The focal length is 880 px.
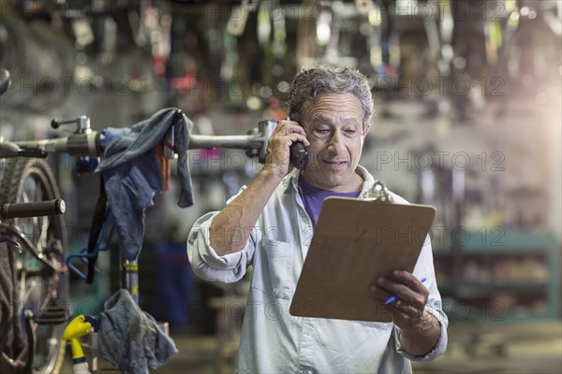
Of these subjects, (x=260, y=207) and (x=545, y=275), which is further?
(x=545, y=275)

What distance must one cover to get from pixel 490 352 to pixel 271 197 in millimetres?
5849

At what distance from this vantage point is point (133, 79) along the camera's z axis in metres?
7.35

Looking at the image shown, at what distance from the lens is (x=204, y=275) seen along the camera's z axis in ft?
7.93

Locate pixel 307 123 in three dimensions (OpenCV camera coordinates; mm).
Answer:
(78, -185, 2578)

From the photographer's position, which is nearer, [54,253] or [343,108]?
[343,108]

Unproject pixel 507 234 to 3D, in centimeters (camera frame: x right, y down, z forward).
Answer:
(264, 55, 1031)

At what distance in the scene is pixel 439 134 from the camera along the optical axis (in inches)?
448

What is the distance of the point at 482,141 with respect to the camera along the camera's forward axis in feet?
37.8

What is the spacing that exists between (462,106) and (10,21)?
12.2 ft

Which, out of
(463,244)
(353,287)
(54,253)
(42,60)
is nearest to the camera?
(353,287)

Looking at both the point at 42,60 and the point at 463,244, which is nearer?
the point at 42,60

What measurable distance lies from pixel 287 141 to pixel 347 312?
0.52 metres

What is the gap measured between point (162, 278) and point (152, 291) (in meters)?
0.23

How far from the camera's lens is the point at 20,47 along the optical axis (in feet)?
22.8

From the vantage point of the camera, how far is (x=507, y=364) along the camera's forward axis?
748 cm

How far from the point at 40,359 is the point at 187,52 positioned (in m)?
5.31

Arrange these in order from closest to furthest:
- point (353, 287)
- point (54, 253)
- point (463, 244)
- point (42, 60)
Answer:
point (353, 287) < point (54, 253) < point (42, 60) < point (463, 244)

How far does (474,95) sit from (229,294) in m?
2.65

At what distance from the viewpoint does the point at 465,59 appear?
21.2ft

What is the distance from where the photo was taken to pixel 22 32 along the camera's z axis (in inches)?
287

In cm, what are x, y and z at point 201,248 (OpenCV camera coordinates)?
(-21, 17, 240)

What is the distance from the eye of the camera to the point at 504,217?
445 inches
